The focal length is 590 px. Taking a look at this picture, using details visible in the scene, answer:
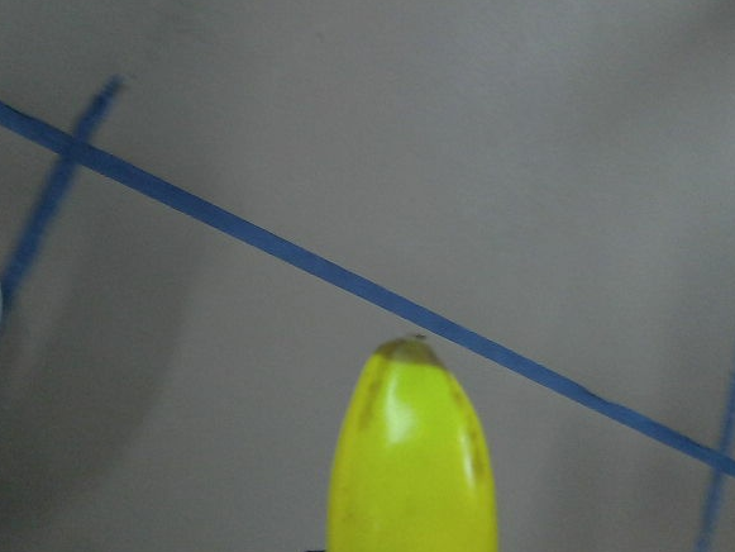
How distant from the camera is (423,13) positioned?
330mm

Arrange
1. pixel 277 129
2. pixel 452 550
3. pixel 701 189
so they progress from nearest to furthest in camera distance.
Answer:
pixel 452 550
pixel 277 129
pixel 701 189

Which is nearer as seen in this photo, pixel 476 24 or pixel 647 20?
pixel 476 24

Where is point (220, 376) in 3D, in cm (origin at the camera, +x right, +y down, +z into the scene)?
(-7.0, 4.8, 28.2)

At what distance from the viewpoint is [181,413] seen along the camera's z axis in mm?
274

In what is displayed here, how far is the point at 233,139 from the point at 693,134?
30.8cm

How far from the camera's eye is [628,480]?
364 millimetres

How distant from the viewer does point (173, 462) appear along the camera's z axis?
0.27 m

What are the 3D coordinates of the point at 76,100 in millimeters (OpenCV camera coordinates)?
(-132, -80, 264)

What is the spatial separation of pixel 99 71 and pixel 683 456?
40.4 centimetres

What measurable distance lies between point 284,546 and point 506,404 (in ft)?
0.47

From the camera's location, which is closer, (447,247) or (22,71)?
(22,71)

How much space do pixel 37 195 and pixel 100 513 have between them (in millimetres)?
144

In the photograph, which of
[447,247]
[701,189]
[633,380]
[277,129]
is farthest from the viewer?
[701,189]

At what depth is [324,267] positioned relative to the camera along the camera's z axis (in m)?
0.30

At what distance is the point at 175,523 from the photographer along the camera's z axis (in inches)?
10.67

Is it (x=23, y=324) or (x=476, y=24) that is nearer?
(x=23, y=324)

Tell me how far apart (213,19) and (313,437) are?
213 millimetres

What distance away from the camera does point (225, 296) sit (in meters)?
0.28

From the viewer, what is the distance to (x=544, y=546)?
0.34 m

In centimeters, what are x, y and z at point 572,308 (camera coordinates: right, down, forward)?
(12.3, 1.9, 35.7)

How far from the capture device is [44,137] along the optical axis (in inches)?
10.19

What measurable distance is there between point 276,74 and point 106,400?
178 mm
